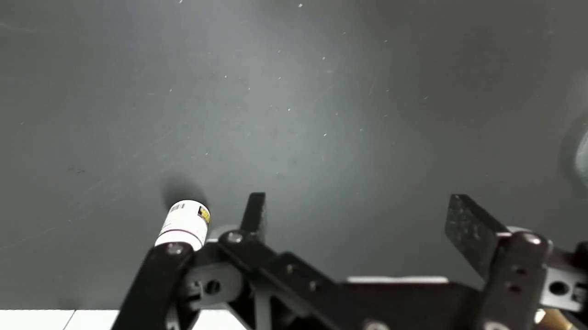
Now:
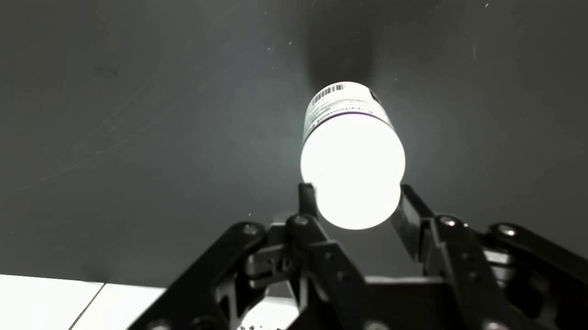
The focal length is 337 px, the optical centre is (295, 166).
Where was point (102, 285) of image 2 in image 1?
[73, 312]
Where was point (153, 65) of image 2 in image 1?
[112, 165]
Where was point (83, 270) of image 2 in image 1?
[57, 302]
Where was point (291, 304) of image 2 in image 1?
[225, 312]
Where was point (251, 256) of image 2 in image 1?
on the gripper
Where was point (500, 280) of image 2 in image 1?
on the gripper
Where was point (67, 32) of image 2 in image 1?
[48, 146]
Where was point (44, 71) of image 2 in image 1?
[29, 170]
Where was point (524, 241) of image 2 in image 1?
on the gripper
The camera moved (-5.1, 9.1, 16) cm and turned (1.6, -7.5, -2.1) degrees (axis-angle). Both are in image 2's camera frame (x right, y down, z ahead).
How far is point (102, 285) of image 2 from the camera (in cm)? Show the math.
Same point in image 1: (73, 312)
Lens distortion: small
With the camera's turn undone = (73, 312) rotated by (-1.6, 7.5, 2.1) degrees = (125, 305)
Shift in x = 125 - 102 = 23 px
Pixels from centre = 125 - 295 = -170 px
Depth = (focal length · move right - pixels from centre · move ahead) / shift = (337 · (-5.1) - (-170) · 16) / 23 = (-1718.7 - (-2720)) / 23 = 1001.3 / 23 = 43.5 cm
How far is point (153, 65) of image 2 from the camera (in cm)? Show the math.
Same point in image 1: (112, 165)
Lens distortion: small
With the camera's turn undone = (112, 165) rotated by (-1.6, 7.5, 2.1) degrees = (166, 169)
Shift in y = 169 - 65 = 104 px
Pixels from centre = 169 - 166 = 3 px
Depth = (focal length · move down - pixels from centre · move ahead) / shift = (337 · 9.1 - 3 · 16) / 104 = (3066.7 - 48) / 104 = 3018.7 / 104 = 29.0 cm
